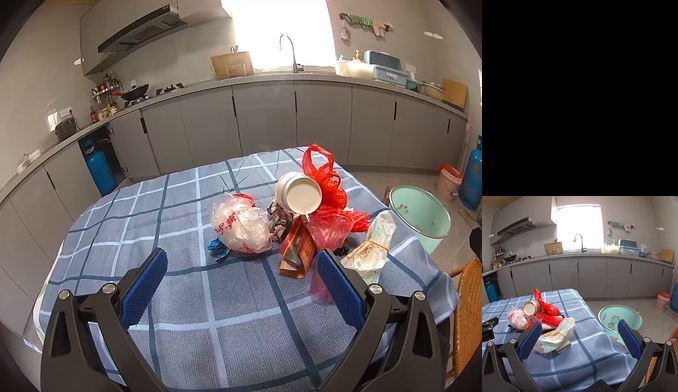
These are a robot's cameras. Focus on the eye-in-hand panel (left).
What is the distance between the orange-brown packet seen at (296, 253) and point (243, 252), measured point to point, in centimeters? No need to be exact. 10 centimeters
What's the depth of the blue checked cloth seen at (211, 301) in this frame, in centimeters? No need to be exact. 25 centimeters
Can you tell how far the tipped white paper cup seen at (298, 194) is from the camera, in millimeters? 248 millimeters
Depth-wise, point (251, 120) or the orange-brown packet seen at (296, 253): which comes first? the orange-brown packet seen at (296, 253)
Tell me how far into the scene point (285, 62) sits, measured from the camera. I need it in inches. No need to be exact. 53 inches
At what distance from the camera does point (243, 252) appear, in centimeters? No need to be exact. 32 centimeters
